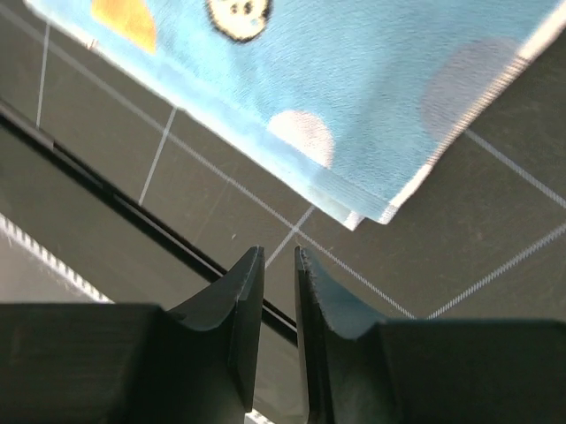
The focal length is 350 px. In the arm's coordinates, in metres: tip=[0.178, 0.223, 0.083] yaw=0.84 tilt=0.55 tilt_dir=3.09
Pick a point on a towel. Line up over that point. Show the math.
Towel: at (345, 96)
Spot straight below the gripper: (321, 195)
Gap right in the picture: about 0.012 m
Gap up in the picture: about 0.058 m
Picture right, in the arm's axes = (cos(yaw), sin(yaw)) = (cos(0.84), sin(0.84)) = (0.667, 0.745)
Picture up, in the arm's axes = (-sin(yaw), cos(yaw)) = (-0.745, 0.667)
Move = gap right * picture right + gap up * picture up = 0.012 * (0.667, 0.745) + 0.058 * (-0.745, 0.667) = (-0.035, 0.048) m
Target = tip + move = (0.178, 0.223) + (-0.035, 0.048) = (0.143, 0.271) m
Length of the move = sqrt((-0.035)^2 + 0.048^2) = 0.059 m
Lined up to begin with (within 0.02 m)? 0.059 >= 0.02, so no
